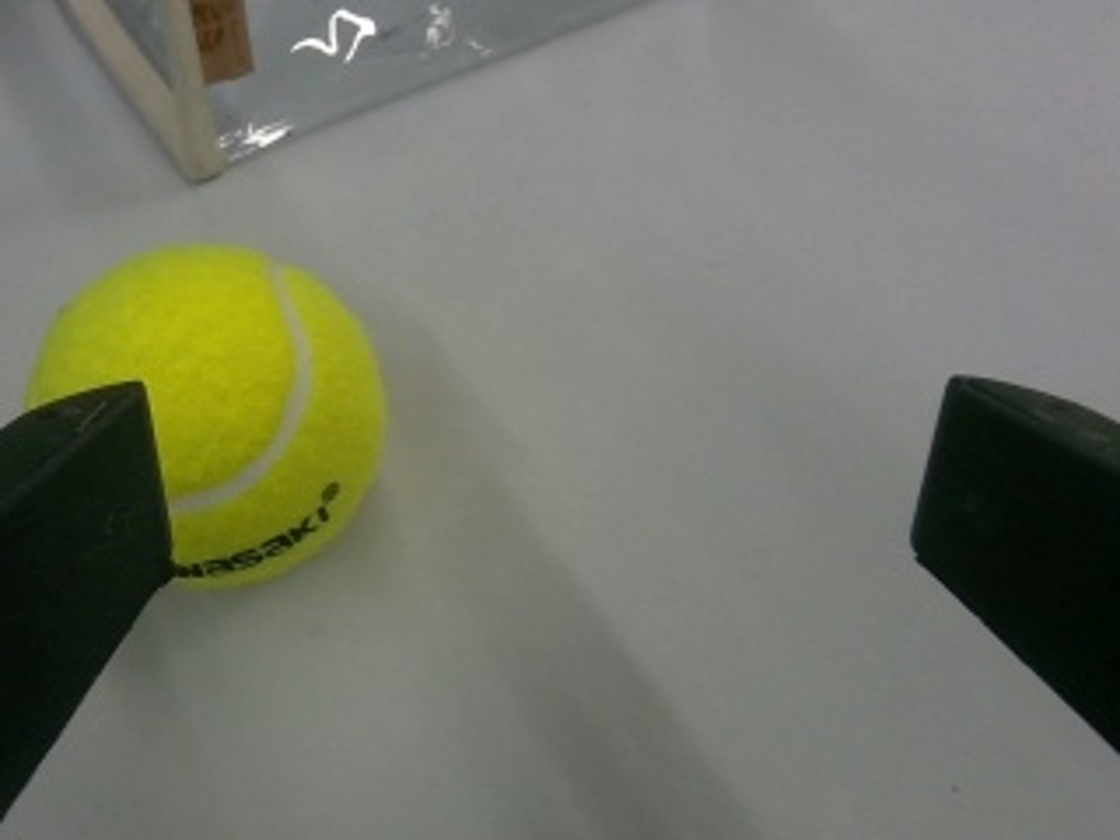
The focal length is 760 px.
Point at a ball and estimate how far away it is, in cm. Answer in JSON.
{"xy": [215, 411], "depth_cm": 12.7}
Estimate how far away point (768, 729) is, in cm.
15.4
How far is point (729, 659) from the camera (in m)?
0.162
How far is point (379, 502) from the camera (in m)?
0.181
